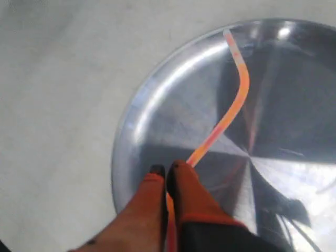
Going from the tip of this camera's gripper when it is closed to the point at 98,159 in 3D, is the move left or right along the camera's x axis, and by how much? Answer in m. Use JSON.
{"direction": "left", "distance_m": 0.078}

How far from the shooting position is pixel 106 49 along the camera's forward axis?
12.93 inches

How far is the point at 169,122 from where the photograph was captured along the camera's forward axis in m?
0.27

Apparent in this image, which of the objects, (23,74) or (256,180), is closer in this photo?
(256,180)

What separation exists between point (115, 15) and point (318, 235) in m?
0.32

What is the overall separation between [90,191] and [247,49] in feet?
0.72

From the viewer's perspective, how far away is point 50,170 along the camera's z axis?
304 mm

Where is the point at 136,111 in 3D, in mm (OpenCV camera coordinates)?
(-33, -4, 275)

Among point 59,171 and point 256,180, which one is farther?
point 59,171

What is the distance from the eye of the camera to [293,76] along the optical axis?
242 millimetres

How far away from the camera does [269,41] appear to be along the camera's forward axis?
0.25m

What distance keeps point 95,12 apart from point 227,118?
235 mm

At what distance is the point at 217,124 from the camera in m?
0.25

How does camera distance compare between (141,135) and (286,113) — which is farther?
(141,135)

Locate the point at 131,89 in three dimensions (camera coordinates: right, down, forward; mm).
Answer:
(-41, -30, 299)

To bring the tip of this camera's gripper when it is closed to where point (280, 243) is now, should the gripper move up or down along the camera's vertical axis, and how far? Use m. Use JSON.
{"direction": "down", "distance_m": 0.069}

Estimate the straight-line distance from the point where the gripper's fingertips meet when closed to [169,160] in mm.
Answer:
138

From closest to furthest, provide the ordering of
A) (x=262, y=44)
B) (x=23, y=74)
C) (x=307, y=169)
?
1. (x=307, y=169)
2. (x=262, y=44)
3. (x=23, y=74)

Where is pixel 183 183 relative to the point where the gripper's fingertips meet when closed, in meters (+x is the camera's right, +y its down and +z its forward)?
(0.004, -0.008, -0.025)

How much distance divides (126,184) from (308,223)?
0.16m

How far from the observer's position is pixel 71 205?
28.2 cm

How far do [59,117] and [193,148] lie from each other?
176 millimetres

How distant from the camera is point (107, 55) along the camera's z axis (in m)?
0.32

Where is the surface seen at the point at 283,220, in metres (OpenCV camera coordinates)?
(0.095, 0.086, 0.213)

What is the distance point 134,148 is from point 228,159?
95 mm

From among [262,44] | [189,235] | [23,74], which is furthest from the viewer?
[23,74]

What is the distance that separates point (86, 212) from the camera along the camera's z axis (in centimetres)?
27.4
